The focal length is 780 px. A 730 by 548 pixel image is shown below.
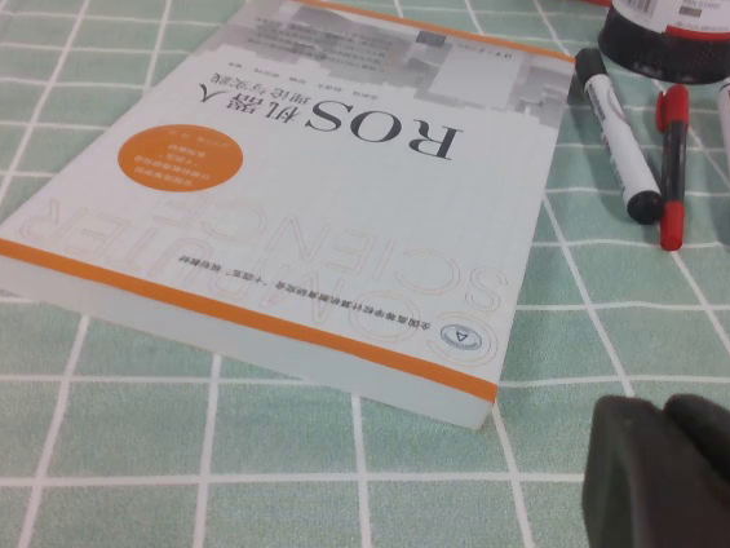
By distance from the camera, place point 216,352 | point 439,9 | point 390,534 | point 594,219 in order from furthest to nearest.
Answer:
1. point 439,9
2. point 594,219
3. point 216,352
4. point 390,534

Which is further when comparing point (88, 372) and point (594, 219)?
point (594, 219)

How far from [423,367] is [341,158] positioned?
134 mm

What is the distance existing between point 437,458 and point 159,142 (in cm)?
20.0

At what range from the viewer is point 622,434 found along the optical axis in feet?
0.334

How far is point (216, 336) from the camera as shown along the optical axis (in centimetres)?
29.0

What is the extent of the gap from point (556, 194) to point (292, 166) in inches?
5.16

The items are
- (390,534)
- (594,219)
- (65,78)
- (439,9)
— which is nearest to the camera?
(390,534)

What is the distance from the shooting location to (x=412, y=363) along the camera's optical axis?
0.274 metres

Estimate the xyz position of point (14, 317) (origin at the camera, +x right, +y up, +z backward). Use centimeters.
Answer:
(-13.4, -1.7, -30.3)

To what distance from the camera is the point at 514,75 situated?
0.447 metres

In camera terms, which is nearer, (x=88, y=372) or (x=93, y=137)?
(x=88, y=372)

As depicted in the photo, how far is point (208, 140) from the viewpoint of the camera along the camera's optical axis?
0.372 m

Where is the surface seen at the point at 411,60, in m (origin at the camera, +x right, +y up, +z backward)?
(0.026, 0.122, -0.451)

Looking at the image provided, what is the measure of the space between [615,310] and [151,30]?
13.35 inches

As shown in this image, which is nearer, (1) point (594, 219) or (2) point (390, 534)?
(2) point (390, 534)

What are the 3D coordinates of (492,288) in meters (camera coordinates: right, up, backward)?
(0.050, -0.006, -0.308)

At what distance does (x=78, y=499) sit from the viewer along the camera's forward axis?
0.802ft

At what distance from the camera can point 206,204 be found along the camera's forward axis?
0.333 m

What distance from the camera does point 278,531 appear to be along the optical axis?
240 mm

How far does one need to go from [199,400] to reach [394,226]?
0.111m

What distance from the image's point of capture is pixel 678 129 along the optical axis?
1.365 feet

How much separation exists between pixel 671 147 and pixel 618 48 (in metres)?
0.123
